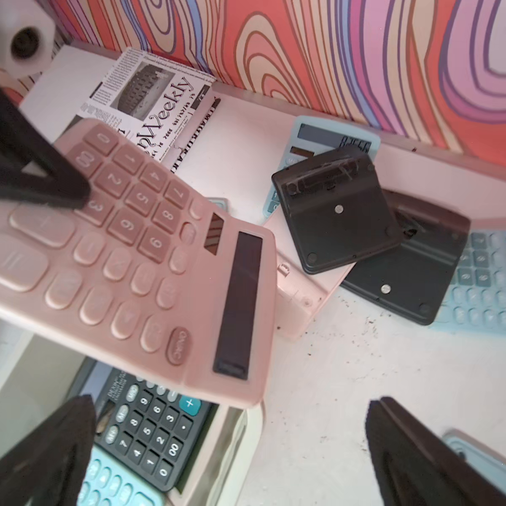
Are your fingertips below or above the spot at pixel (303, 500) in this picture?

Above.

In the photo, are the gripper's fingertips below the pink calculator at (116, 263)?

Yes.

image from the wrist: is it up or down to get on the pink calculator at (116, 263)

Up.

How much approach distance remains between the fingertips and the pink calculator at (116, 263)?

5.5 cm.

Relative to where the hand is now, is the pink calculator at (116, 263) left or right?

Left.

